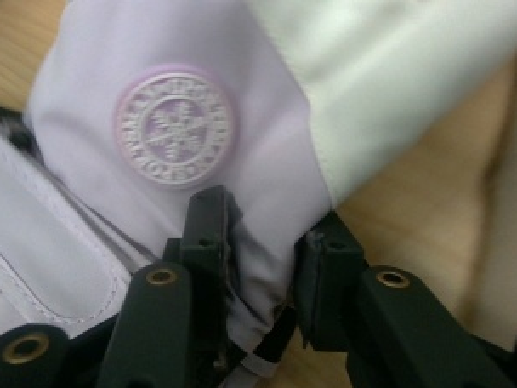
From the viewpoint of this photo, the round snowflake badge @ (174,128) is eighty-four millimetres away.
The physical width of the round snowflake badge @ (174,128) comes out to twenty-seven millimetres.
